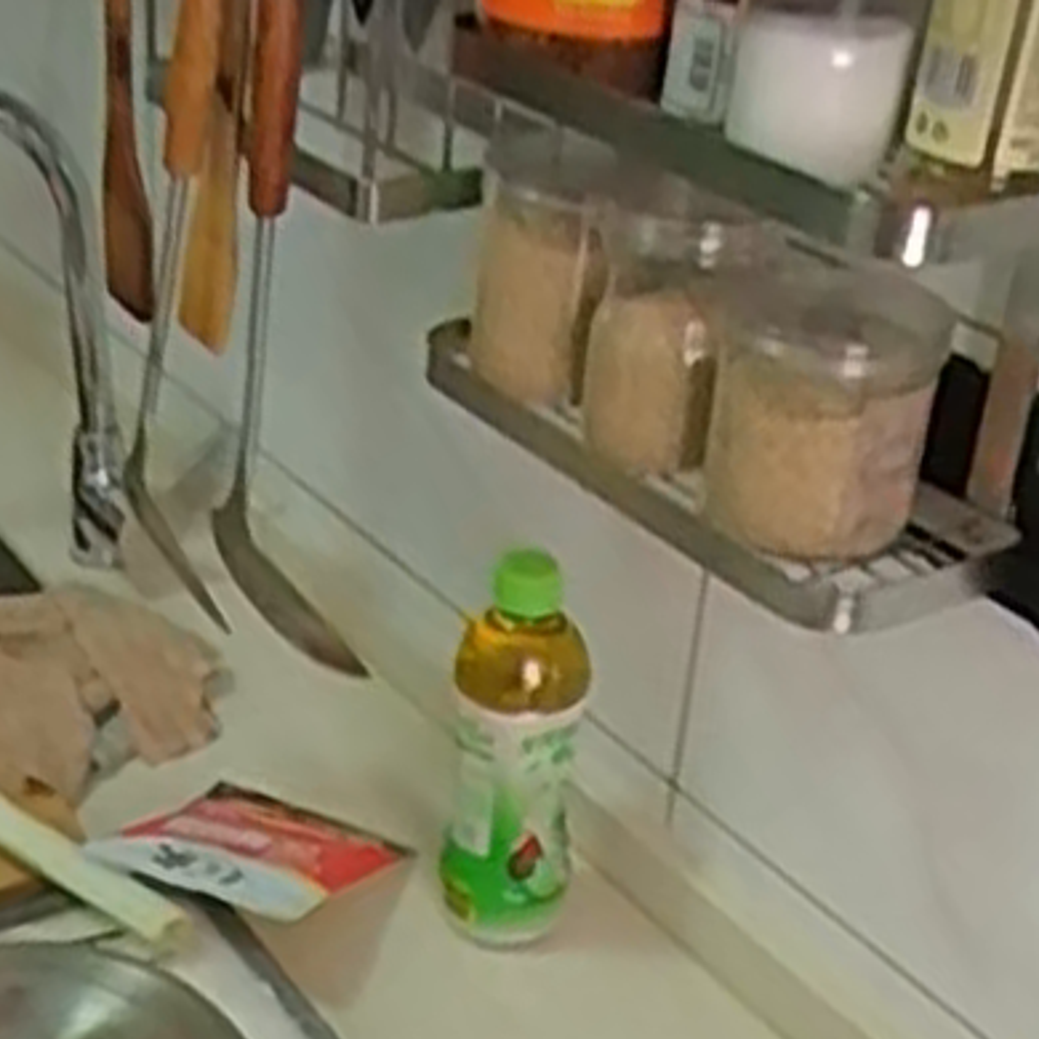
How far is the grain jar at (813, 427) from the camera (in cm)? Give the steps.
Opposite edges: (811, 257), (811, 562)
Physical span ≈ 11.5 cm
Span in the image = 562 - 257 = 305 px
Focal length ≈ 1850 px
Distance from the camera = focal length × physical span / span in the image = 1850 × 11.5 / 305 = 69.8 cm
